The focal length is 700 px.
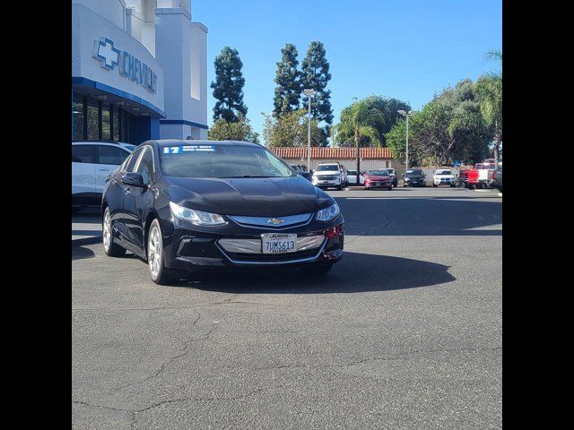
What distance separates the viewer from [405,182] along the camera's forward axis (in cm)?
5338

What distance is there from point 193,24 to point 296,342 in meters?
37.8

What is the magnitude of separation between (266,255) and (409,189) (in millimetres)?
40125

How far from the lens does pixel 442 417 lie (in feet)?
11.4

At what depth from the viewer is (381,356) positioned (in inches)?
178

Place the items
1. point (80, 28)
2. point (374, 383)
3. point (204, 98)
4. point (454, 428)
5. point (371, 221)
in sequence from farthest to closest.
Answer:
1. point (204, 98)
2. point (80, 28)
3. point (371, 221)
4. point (374, 383)
5. point (454, 428)

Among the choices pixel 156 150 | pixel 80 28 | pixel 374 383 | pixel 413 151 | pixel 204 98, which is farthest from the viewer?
pixel 413 151

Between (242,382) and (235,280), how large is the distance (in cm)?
348

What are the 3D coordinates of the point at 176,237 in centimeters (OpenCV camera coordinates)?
(-107, 22, 677)

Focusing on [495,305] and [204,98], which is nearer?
[495,305]

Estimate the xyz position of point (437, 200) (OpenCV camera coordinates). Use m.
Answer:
(6.02, -0.59, 27.97)

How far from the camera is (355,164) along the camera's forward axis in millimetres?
70062

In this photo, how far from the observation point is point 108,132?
27.0m

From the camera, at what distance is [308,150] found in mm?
51469

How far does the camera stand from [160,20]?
118ft

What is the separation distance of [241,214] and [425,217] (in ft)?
37.8

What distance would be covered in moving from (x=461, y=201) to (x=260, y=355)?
78.0 ft

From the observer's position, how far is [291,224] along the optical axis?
6.86 metres

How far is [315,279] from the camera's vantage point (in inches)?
295

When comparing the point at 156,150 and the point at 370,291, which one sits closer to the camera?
the point at 370,291

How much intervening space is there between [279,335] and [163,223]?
236 centimetres

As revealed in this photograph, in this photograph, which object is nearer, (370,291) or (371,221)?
(370,291)

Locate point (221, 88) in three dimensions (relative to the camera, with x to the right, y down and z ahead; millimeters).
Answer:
(-6486, -12659, 69625)
